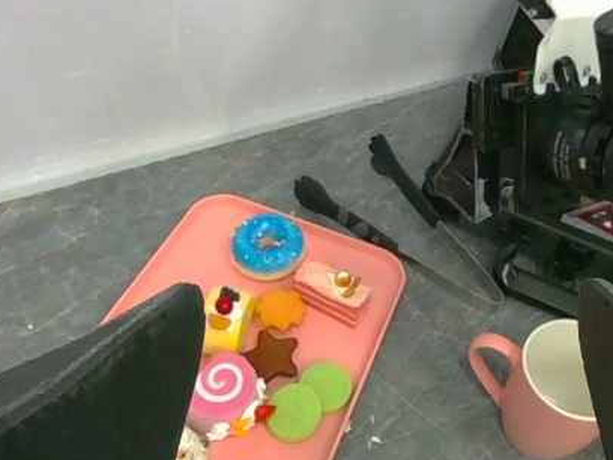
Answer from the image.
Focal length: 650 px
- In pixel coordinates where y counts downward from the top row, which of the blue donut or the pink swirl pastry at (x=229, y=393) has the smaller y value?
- the blue donut
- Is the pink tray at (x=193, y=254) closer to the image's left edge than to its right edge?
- yes
